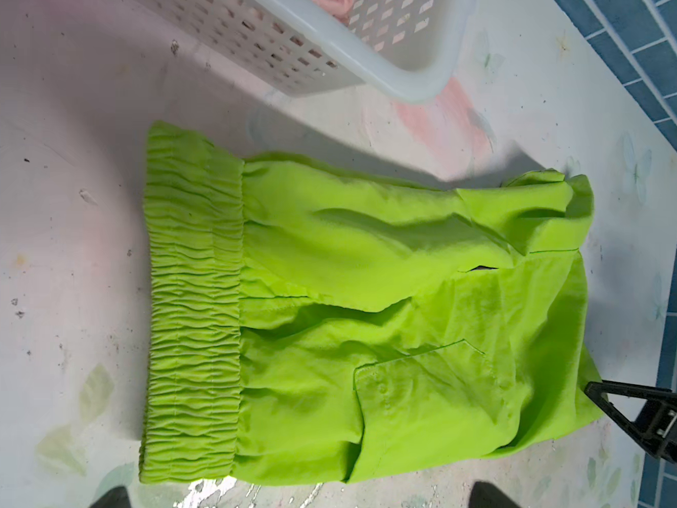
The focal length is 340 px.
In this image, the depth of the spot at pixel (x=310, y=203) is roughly 8.7 in.
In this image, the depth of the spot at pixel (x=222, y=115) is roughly 9.1 in.
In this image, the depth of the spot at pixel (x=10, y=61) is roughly 6.7 in.
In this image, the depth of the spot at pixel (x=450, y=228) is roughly 11.9 in.
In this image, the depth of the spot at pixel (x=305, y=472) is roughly 8.7 in.
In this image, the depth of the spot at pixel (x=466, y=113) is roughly 14.8 in.
